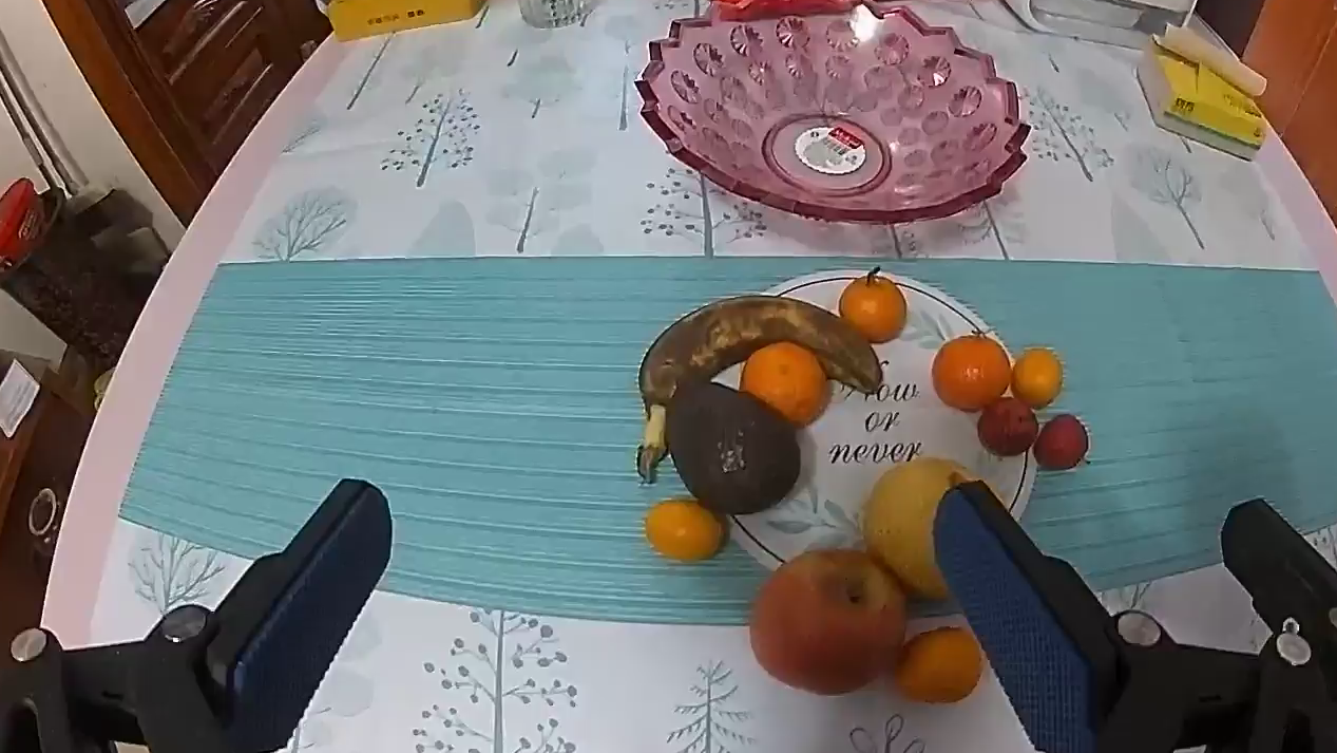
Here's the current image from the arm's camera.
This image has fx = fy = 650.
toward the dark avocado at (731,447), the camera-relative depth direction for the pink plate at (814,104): closer
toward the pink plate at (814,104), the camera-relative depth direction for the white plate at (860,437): farther
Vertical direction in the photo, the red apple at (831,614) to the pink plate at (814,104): up.
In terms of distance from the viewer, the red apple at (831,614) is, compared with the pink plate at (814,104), closer.
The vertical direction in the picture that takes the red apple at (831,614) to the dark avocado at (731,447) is up.
